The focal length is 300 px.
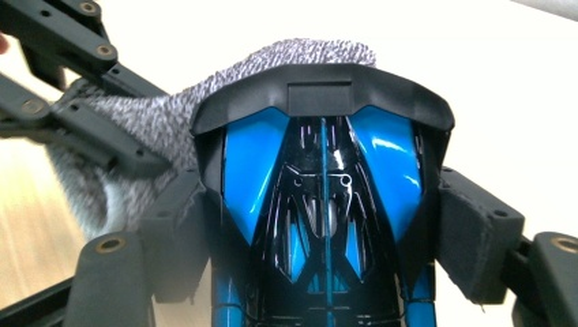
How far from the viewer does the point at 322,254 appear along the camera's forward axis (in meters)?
0.076

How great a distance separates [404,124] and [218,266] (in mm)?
61

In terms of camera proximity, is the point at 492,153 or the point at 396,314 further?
the point at 492,153

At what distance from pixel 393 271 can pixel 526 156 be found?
20.2cm

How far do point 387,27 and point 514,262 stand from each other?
1.027 ft

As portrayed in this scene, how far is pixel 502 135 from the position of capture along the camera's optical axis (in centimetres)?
22.4

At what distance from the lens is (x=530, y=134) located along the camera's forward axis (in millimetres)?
223

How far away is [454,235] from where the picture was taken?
0.237 ft

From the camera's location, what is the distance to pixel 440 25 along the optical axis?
31.4cm

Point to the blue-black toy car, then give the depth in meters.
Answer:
(325,205), 0.076 meters

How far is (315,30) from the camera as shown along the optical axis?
32.7 cm

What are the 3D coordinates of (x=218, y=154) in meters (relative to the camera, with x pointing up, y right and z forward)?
(0.002, -0.019, 0.080)

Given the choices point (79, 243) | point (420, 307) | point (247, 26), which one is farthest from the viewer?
point (247, 26)

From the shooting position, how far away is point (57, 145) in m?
0.110

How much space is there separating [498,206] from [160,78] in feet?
1.018

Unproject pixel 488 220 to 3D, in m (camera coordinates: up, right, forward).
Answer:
(-0.012, 0.043, 0.063)

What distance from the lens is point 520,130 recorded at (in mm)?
226

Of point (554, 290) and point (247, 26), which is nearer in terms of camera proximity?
point (554, 290)
